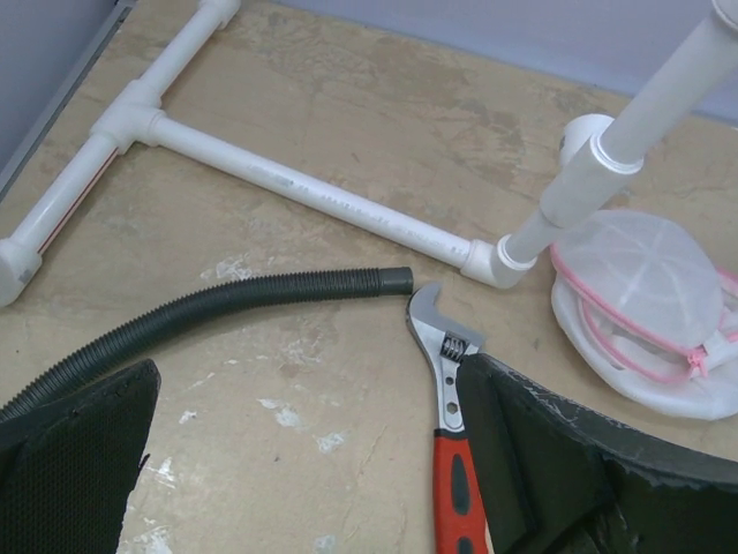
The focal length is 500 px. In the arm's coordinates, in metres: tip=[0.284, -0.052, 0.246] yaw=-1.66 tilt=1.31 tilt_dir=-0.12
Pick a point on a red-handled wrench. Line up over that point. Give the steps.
Red-handled wrench: at (447, 341)
Spot straight below the gripper: (295, 465)
Offset right in the picture: about 0.117 m
Offset up in the picture: about 0.093 m
Picture right, in the arm's axes = (cos(yaw), sin(yaw)) = (cos(-1.66), sin(-1.66)) = (-0.089, -0.996)
Picture up, in the arm's axes = (-sin(yaw), cos(yaw)) = (0.996, -0.089)
Move = offset right * picture right + offset up * picture up = 0.117 * (-0.089, -0.996) + 0.093 * (0.996, -0.089) = (0.082, -0.125) m
Goal = tip + move = (0.284, -0.052) + (0.082, -0.125) = (0.366, -0.177) m
Length of the move = sqrt(0.082^2 + (-0.125)^2) = 0.149 m
Lined up before moving (within 0.02 m)? 0.149 >= 0.02, so no
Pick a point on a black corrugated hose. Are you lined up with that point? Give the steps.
Black corrugated hose: at (234, 297)
Spot straight below the gripper: (295, 465)
Offset right in the picture: about -0.052 m
Offset up in the picture: about 0.118 m
Picture right, in the arm's axes = (cos(yaw), sin(yaw)) = (cos(-1.66), sin(-1.66)) = (-0.089, -0.996)
Picture up, in the arm's axes = (-sin(yaw), cos(yaw)) = (0.996, -0.089)
Move = offset right * picture right + offset up * picture up = -0.052 * (-0.089, -0.996) + 0.118 * (0.996, -0.089) = (0.122, 0.041) m
Goal = tip + move = (0.284, -0.052) + (0.122, 0.041) = (0.406, -0.011) m
Length of the move = sqrt(0.122^2 + 0.041^2) = 0.129 m
Lined up (within 0.02 m)? 0.129 >= 0.02, so no
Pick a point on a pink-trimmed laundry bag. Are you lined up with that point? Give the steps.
Pink-trimmed laundry bag: at (665, 322)
Spot straight below the gripper: (295, 465)
Offset right in the picture: about 0.283 m
Offset up in the picture: about 0.102 m
Picture right, in the arm's axes = (cos(yaw), sin(yaw)) = (cos(-1.66), sin(-1.66)) = (-0.089, -0.996)
Picture up, in the arm's axes = (-sin(yaw), cos(yaw)) = (0.996, -0.089)
Move = offset right * picture right + offset up * picture up = 0.283 * (-0.089, -0.996) + 0.102 * (0.996, -0.089) = (0.076, -0.291) m
Goal = tip + move = (0.284, -0.052) + (0.076, -0.291) = (0.360, -0.343) m
Length of the move = sqrt(0.076^2 + (-0.291)^2) = 0.301 m
Lined up (within 0.02 m)? 0.301 >= 0.02, so no
